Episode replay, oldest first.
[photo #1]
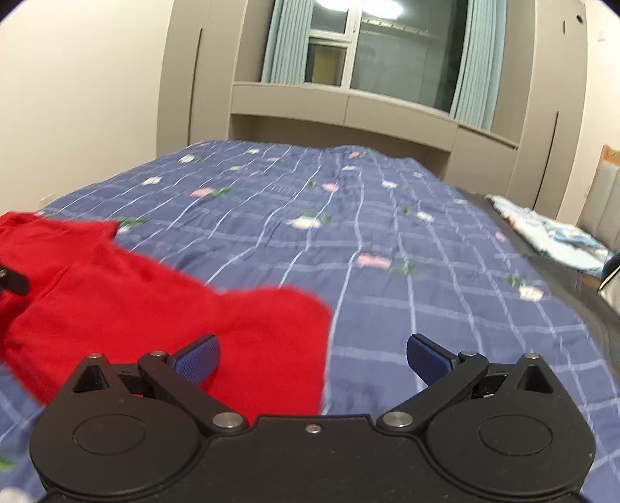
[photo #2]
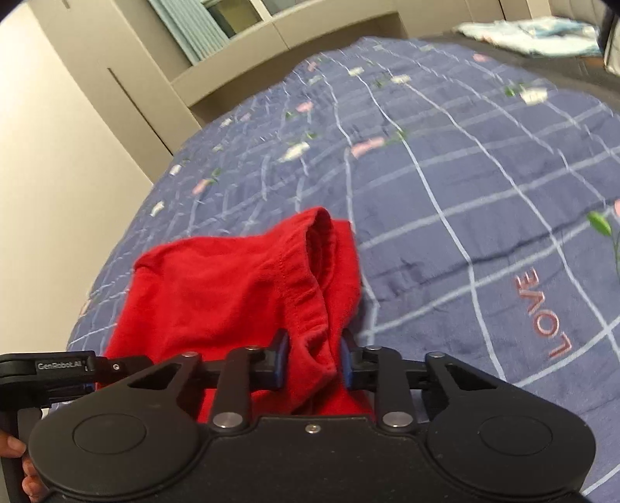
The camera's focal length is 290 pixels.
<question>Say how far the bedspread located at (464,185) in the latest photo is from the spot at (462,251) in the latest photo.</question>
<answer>6.5 cm</answer>
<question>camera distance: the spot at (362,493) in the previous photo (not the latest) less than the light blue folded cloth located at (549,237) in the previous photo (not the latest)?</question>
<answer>yes</answer>
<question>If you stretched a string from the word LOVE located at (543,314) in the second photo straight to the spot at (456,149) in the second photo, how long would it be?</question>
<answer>17.7 cm</answer>
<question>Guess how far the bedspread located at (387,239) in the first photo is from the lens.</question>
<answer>40.6 cm</answer>
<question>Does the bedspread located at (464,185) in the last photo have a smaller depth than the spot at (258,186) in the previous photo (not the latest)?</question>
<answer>yes</answer>
